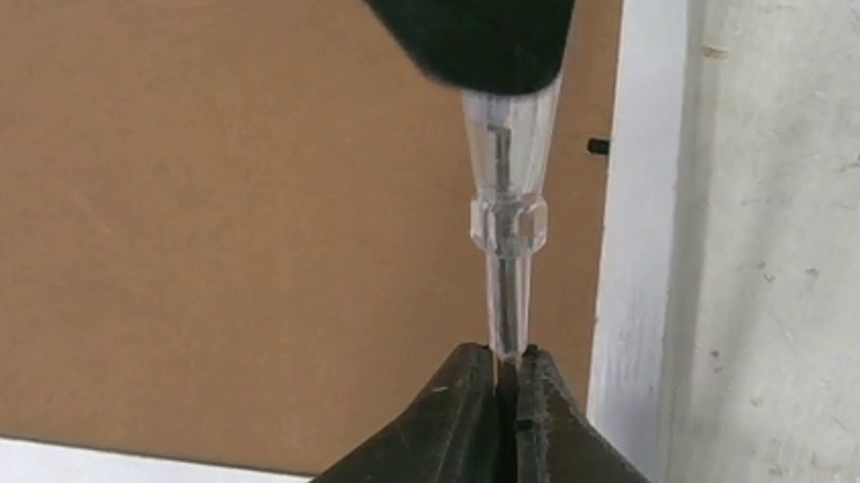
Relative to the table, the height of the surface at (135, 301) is 21 millimeters.
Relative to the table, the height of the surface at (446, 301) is 21 millimeters.
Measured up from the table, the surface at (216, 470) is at 22 millimeters.
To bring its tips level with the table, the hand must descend 91 millimeters.
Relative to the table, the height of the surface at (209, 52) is 21 millimeters.
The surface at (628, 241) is 23 millimeters above the table.
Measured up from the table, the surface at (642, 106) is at 23 millimeters.
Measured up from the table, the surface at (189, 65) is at 21 millimeters.
